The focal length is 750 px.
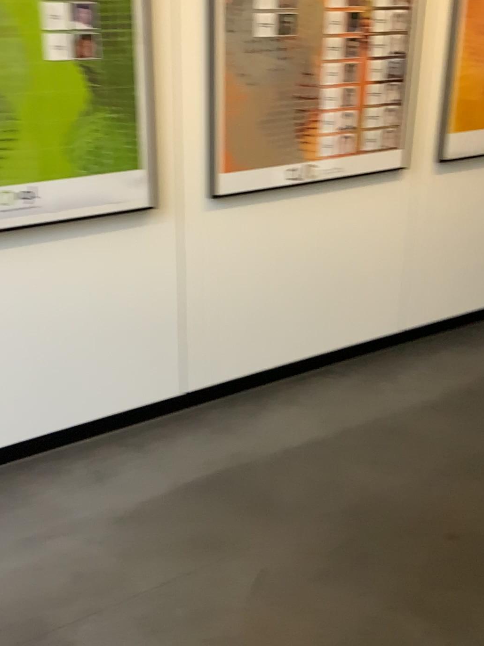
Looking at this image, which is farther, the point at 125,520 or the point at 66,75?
the point at 125,520

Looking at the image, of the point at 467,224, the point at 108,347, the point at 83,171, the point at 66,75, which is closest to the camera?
the point at 66,75

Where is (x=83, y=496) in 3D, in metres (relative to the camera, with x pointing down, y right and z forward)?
(0.56, -0.52, 2.47)

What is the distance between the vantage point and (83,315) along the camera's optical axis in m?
2.57

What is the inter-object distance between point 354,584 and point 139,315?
114 cm

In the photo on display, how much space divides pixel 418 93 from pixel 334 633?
203cm

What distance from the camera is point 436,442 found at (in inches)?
110

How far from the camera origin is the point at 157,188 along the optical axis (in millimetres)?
2533

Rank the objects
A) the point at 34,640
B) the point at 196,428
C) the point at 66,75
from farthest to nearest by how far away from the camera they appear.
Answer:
the point at 196,428, the point at 66,75, the point at 34,640

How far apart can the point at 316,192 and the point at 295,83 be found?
45cm

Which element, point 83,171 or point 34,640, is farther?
point 83,171

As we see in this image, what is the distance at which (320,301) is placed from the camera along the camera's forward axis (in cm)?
312

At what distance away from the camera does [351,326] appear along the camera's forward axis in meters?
3.26

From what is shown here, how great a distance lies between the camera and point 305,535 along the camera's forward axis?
2.33m

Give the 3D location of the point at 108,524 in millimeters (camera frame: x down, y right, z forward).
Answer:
(617, -413, 2353)

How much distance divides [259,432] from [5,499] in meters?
0.93

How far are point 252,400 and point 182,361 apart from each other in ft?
1.19

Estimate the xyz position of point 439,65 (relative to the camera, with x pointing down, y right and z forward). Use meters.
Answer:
(-1.03, 0.79, 2.96)

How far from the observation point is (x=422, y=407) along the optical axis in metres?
3.00

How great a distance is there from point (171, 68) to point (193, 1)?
22 centimetres

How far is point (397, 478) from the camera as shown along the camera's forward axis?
259cm

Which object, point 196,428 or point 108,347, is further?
point 196,428

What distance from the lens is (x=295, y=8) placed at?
99.5 inches
